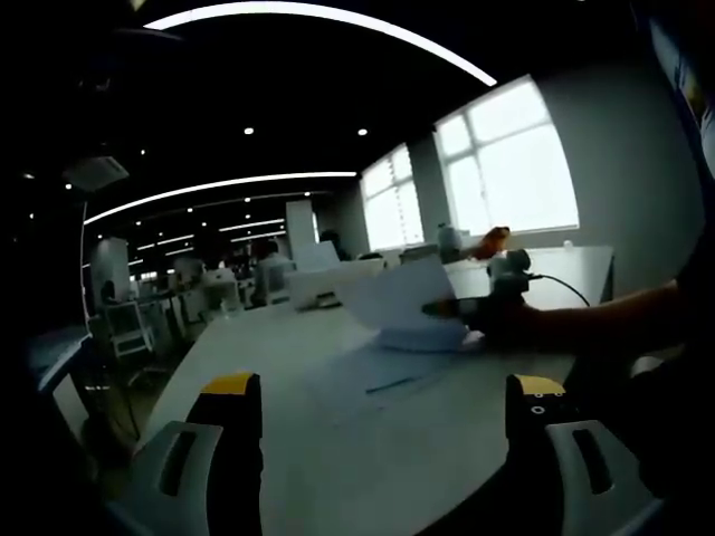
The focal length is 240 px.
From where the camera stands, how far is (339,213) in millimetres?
5870

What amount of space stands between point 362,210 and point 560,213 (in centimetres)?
400.7

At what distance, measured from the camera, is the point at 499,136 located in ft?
7.059

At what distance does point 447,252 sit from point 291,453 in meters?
2.571

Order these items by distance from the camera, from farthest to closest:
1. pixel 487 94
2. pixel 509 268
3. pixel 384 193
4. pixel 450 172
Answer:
pixel 384 193
pixel 450 172
pixel 487 94
pixel 509 268

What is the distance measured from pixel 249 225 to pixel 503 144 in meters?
5.238

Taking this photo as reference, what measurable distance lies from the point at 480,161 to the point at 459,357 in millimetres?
2833

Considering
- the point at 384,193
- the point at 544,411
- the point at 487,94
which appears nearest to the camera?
the point at 544,411

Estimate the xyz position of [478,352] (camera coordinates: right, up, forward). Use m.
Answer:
(0.163, -0.135, 0.340)

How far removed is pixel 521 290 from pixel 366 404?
0.283 m

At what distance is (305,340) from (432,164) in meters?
3.259

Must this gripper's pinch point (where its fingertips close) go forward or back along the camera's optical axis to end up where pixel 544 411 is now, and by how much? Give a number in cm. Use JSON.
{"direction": "back", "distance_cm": 6.4}

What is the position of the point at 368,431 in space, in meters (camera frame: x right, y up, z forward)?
(-0.011, -0.174, 0.208)

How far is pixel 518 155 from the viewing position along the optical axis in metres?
2.036

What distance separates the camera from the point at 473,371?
291 millimetres

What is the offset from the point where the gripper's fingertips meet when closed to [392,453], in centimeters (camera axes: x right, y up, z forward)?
(1.6, -12.3, 4.6)

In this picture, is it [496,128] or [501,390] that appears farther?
[496,128]

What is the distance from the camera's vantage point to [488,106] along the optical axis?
212.2cm

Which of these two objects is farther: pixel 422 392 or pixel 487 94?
pixel 487 94

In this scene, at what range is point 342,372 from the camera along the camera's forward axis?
14.01 inches

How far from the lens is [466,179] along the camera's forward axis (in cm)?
275.1

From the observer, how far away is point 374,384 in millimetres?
306

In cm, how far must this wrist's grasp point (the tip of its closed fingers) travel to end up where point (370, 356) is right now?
29.8

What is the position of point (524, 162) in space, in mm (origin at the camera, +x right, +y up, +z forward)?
(1587, 1154, 2005)

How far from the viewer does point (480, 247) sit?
1740 mm

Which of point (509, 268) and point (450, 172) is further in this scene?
point (450, 172)

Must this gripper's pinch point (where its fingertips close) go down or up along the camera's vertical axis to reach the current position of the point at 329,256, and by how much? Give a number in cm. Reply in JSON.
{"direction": "up", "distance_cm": 11.7}
